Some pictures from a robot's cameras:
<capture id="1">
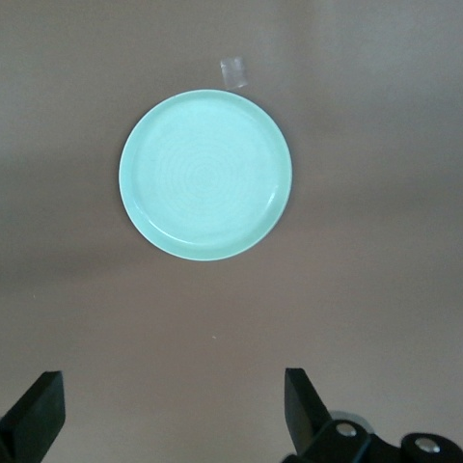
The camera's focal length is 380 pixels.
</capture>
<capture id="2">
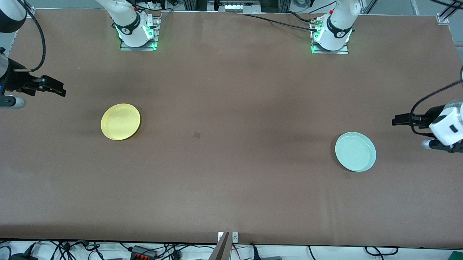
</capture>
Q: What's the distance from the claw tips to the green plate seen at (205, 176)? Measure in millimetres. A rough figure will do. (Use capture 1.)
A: 283 millimeters.
